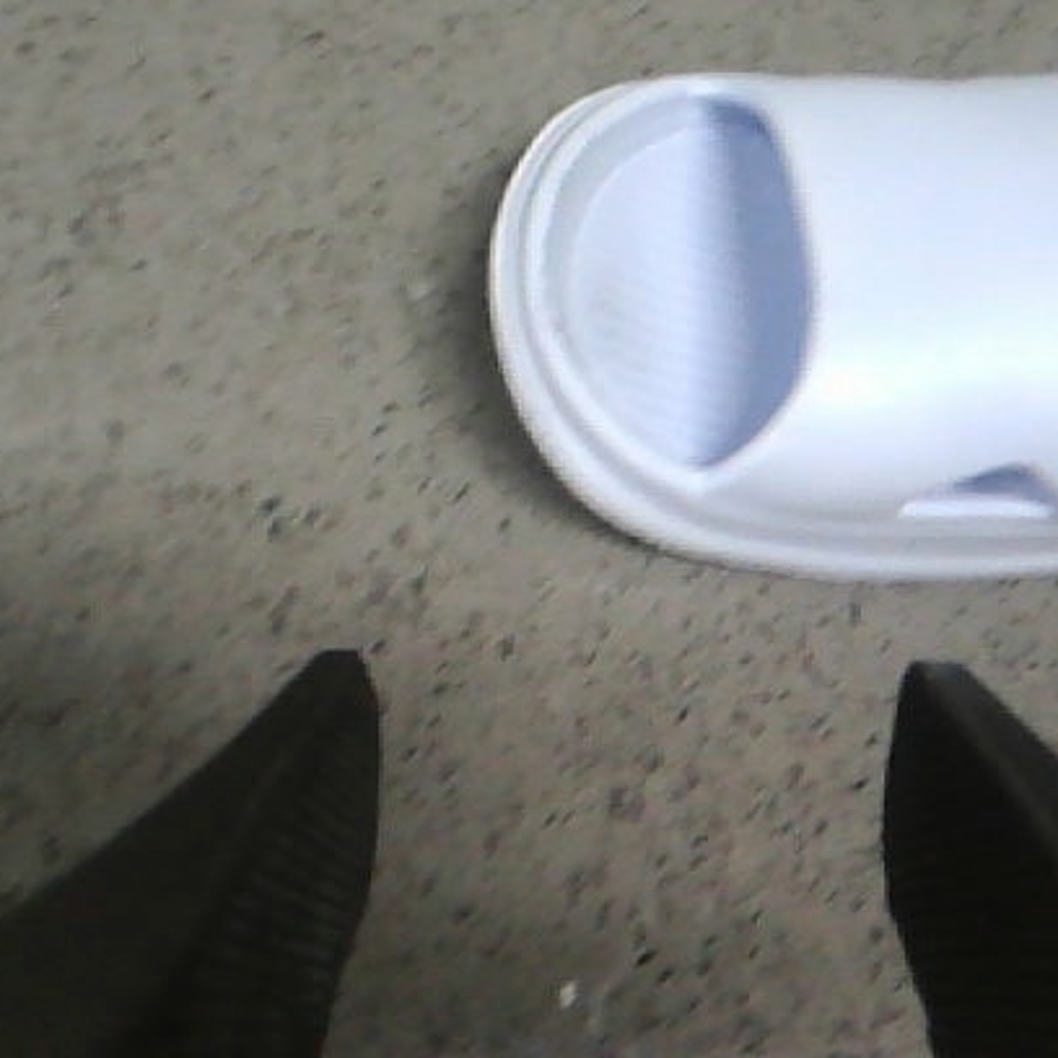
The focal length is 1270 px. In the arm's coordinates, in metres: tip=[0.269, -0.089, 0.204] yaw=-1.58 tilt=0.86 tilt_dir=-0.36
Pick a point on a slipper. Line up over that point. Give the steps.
Slipper: at (828, 325)
Where the gripper would land: (397, 834)
Gap right in the picture ~ 0.053 m
Gap up in the picture ~ 0.077 m
Picture right, in the arm's axes = (cos(yaw), sin(yaw)) = (cos(-1.58), sin(-1.58)) = (-0.009, -1.000)
Picture up, in the arm's axes = (-sin(yaw), cos(yaw)) = (1.000, -0.009)
Move = gap right * picture right + gap up * picture up = 0.053 * (-0.009, -1.000) + 0.077 * (1.000, -0.009) = (0.077, -0.054) m
New position = tip + move = (0.269, -0.089) + (0.077, -0.054) = (0.346, -0.143) m
Distance to move = sqrt(0.077**2 + (-0.054)**2) = 0.094 m
Lined up before the move (within 0.02 m)? 0.094 >= 0.02, so no
